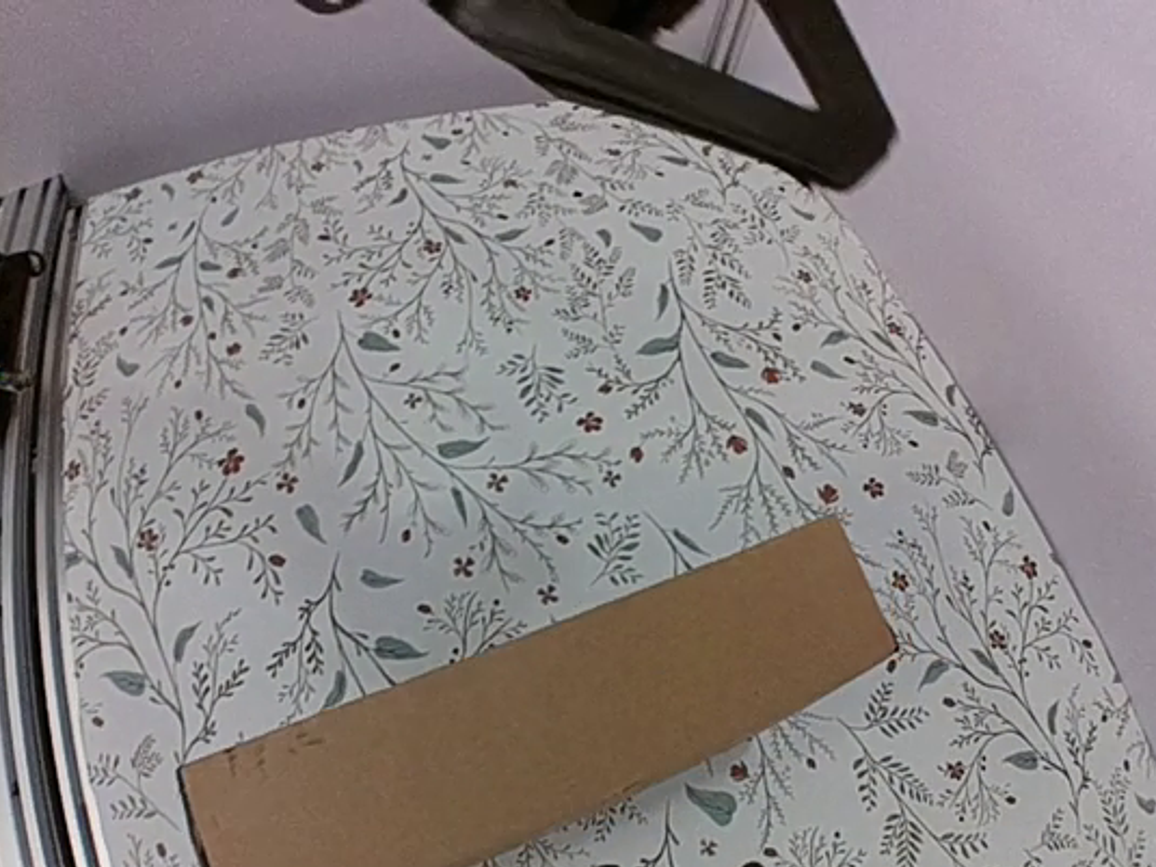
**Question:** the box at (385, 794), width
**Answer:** From the image, the width of the box at (385, 794) is estimated at 6.0cm.

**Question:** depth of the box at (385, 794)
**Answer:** The box at (385, 794) lies at roughly 20.6cm from the camera.

